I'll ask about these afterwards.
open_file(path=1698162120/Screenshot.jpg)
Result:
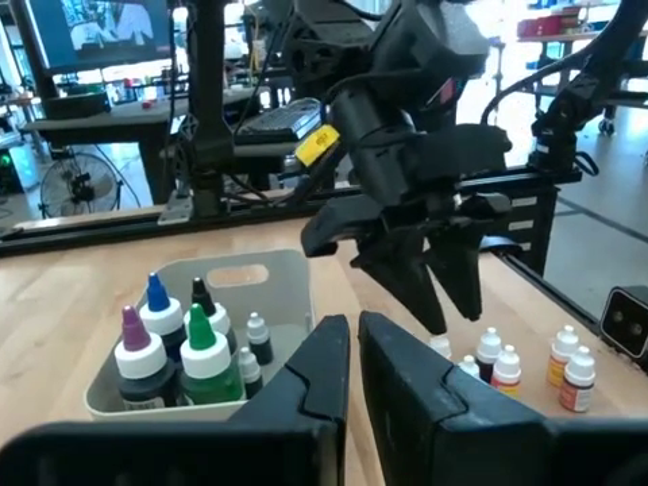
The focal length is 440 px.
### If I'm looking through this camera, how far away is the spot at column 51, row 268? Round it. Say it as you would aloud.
Sixty-two centimetres.

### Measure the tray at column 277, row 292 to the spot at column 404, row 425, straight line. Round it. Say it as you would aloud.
Thirty-five centimetres.

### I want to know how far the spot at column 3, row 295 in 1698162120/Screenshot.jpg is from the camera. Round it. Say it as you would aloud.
Fifty-five centimetres.

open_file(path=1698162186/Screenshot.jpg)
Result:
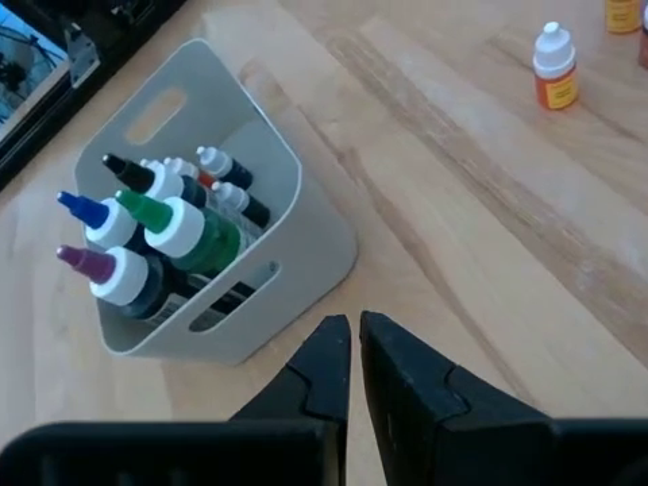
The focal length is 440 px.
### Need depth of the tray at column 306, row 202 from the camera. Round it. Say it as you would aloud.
Twenty-one centimetres.

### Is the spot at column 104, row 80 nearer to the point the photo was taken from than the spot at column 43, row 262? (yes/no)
No.

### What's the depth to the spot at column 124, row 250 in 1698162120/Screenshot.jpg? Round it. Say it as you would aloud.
Sixty-six centimetres.

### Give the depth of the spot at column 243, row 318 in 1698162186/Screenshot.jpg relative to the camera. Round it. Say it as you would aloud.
Twenty-four centimetres.

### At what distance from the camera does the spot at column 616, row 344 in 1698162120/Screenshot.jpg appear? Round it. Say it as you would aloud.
Thirty-six centimetres.

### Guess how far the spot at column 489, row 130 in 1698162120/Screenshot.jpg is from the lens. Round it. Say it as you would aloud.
Twenty-nine centimetres.

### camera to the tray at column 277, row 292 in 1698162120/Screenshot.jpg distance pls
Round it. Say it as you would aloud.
Forty-two centimetres.

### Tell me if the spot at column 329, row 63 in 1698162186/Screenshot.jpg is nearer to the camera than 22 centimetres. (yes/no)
No.

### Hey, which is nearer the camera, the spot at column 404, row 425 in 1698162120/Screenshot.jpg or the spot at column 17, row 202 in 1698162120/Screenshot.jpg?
The spot at column 404, row 425 in 1698162120/Screenshot.jpg.

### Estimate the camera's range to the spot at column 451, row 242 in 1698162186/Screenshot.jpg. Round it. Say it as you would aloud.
Twenty-four centimetres.

